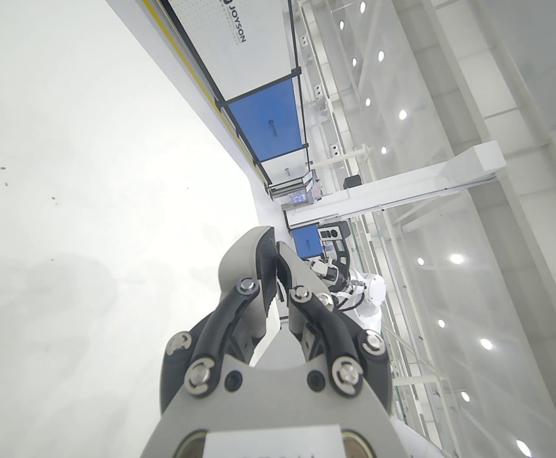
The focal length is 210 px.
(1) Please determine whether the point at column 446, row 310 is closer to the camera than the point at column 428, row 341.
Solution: Yes
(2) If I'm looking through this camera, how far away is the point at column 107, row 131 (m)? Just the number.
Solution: 0.22
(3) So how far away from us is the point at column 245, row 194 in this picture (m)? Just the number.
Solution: 0.68
